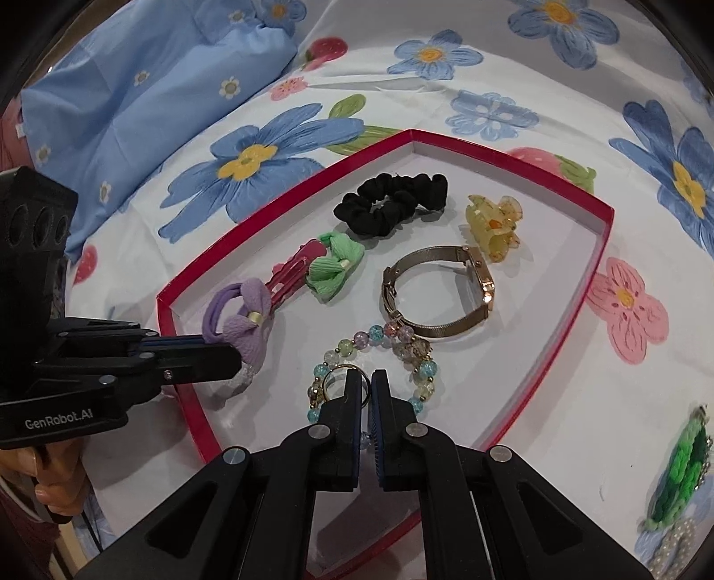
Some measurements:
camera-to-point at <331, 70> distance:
13.9 inches
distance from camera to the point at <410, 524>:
3.0 inches
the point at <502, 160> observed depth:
7.5 inches
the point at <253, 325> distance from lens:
5.7 inches
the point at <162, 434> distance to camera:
5.0 inches
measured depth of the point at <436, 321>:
5.7 inches
